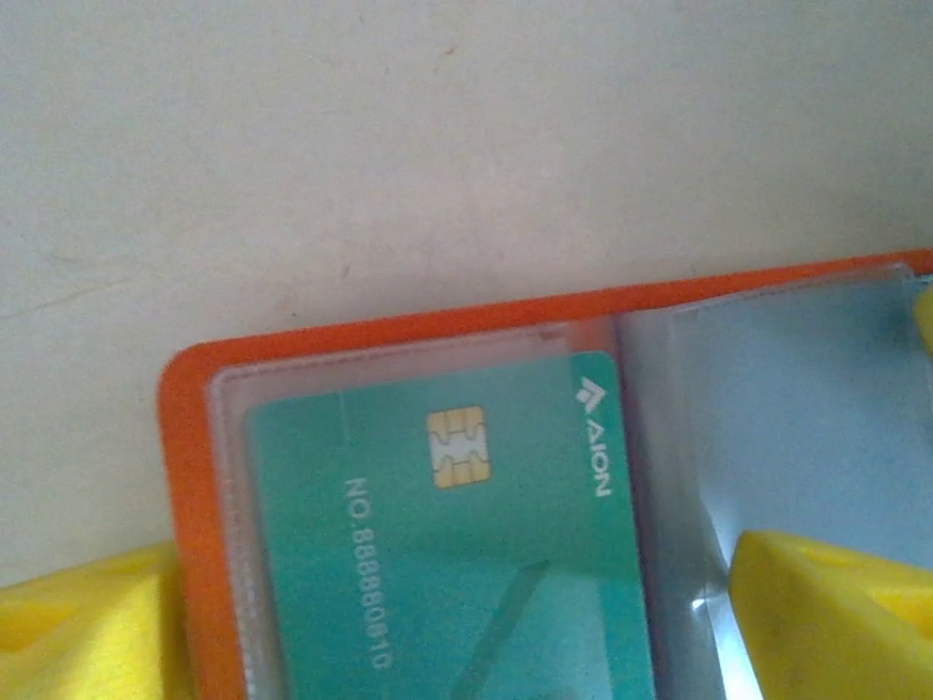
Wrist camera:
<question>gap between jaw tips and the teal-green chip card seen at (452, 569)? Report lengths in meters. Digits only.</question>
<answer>0.016</answer>
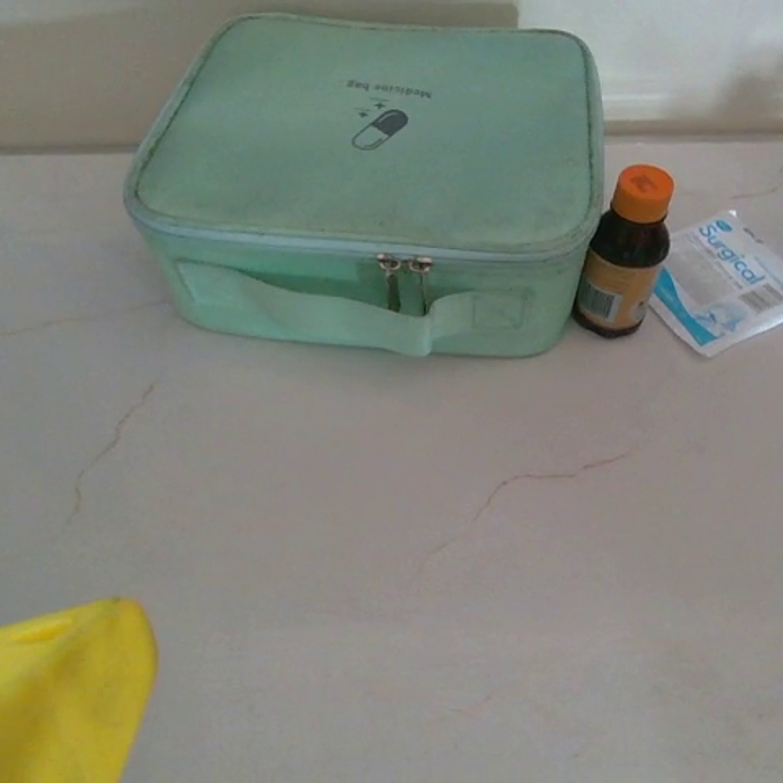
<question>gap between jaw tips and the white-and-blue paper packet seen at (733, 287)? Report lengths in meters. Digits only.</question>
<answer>0.377</answer>
